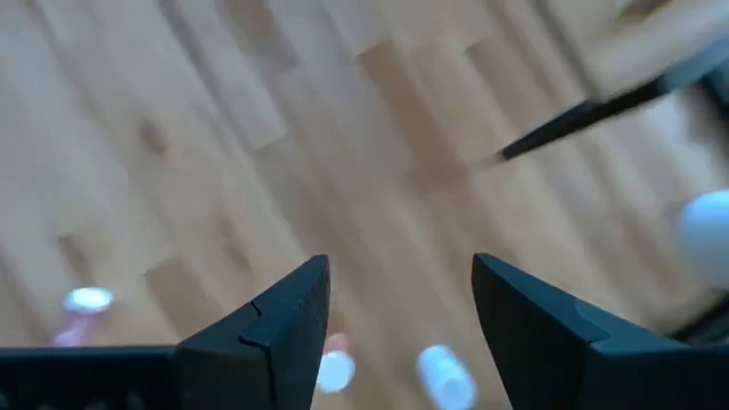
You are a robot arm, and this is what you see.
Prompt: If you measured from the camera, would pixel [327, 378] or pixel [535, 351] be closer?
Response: pixel [535, 351]

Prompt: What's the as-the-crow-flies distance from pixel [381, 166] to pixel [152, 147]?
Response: 205 mm

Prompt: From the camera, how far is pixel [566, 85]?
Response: 355 mm

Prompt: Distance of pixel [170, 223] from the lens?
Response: 322 mm

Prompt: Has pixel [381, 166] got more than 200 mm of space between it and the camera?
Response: yep

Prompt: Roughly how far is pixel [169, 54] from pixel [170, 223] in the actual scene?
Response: 153 mm

